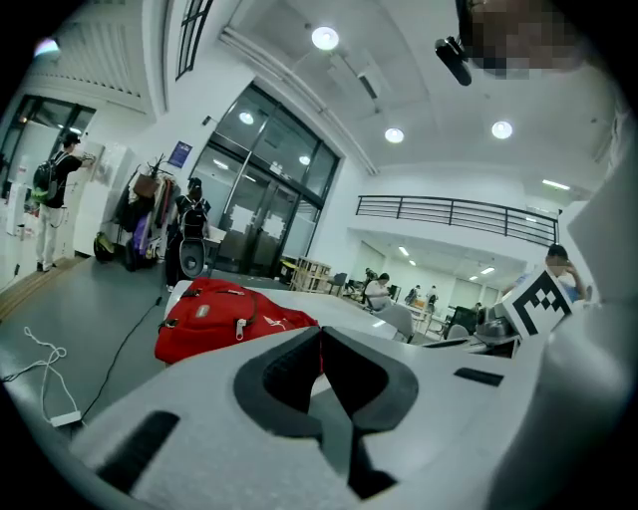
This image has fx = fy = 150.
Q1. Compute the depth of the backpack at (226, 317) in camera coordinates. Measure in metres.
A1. 0.26 metres

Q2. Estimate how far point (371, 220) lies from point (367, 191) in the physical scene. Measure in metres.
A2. 1.29 metres

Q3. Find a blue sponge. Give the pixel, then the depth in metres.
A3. no blue sponge in view

